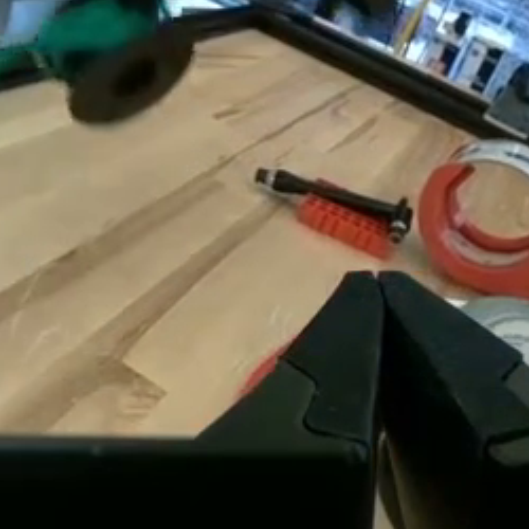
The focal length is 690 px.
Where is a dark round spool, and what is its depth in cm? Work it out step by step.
Location: (119, 83)
Edge pixels: (70, 105), (190, 53)
Apparent span = √((190 - 70)² + (105 - 53)²) = 131 px
True span ≈ 6.3 cm
Distance from the camera = focal length · true span / apparent span = 690 · 6.3 / 131 = 33.2 cm
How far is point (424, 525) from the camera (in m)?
0.075
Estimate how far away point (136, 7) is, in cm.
31.5
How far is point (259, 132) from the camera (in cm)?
54.8
